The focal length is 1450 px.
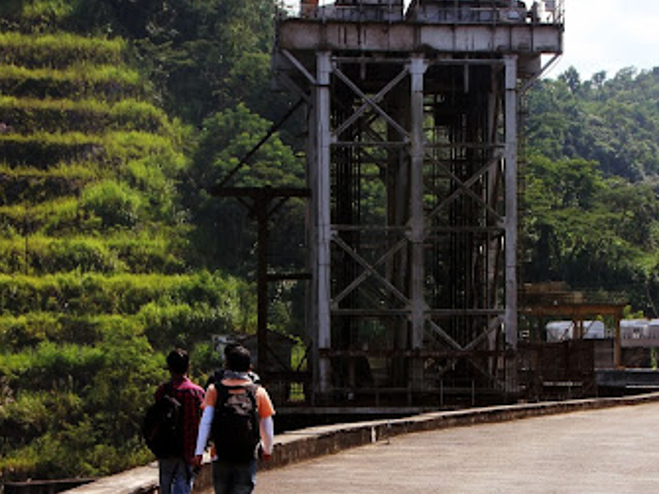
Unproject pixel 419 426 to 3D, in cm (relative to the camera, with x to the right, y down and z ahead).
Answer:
(178, 352, 2837)

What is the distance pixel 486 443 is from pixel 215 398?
15447 mm

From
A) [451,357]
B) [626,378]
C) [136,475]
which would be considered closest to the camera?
[136,475]

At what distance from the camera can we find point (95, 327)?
75.5 meters

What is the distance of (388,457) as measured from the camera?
22316 mm

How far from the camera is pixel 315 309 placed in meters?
43.6

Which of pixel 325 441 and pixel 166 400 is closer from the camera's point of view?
pixel 166 400

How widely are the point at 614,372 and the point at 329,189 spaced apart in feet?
113

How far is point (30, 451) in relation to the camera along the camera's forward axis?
67.7m

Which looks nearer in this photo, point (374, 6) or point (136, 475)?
point (136, 475)

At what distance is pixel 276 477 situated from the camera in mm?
18651

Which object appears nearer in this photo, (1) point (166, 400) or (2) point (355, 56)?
(1) point (166, 400)

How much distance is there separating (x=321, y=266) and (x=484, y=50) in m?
8.04

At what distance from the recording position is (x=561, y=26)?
142ft

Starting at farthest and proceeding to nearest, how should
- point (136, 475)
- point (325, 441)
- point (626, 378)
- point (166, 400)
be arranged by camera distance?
1. point (626, 378)
2. point (325, 441)
3. point (136, 475)
4. point (166, 400)

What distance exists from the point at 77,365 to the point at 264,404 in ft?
206

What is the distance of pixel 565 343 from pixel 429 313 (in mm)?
8712

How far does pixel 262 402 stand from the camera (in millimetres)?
11040

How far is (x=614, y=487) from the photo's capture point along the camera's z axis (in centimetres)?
1790

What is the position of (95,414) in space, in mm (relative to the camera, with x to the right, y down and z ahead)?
(-11323, 8121, 71036)

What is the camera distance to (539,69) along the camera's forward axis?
4497 cm

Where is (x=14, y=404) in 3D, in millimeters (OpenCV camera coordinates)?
(-14925, 7499, 69947)

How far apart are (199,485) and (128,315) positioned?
207ft
